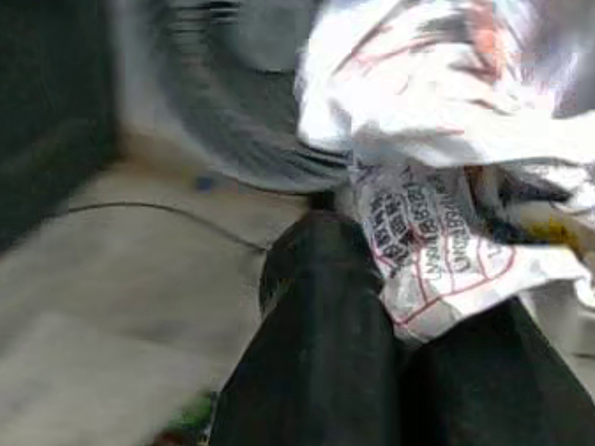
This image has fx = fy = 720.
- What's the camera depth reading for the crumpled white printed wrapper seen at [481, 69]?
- About 7.2 centimeters.
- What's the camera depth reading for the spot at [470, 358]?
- About 6.2 centimeters.
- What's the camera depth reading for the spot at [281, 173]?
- About 54.1 centimeters.
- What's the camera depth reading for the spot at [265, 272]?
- About 8.0 centimeters.
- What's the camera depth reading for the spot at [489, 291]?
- About 6.3 centimeters.
